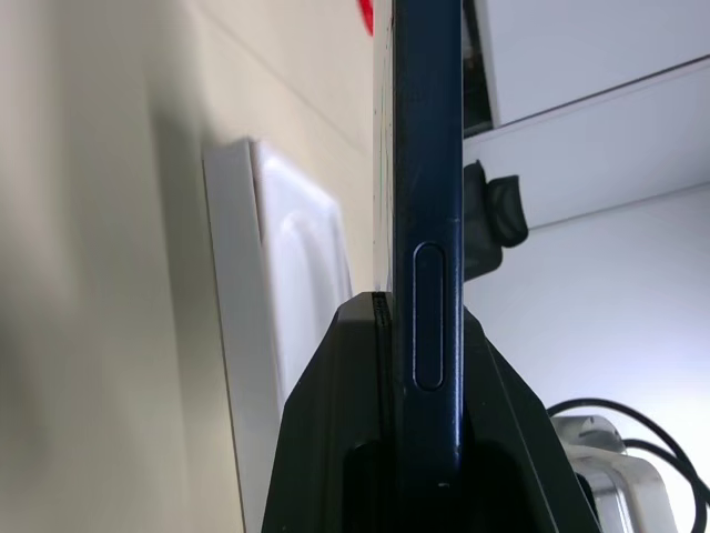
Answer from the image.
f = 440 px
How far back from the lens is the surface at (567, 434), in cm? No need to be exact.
around 24 cm
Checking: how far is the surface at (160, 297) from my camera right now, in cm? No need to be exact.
around 15 cm
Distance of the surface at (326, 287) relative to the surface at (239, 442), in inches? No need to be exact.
around 4 in
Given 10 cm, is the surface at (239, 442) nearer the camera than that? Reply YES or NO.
NO
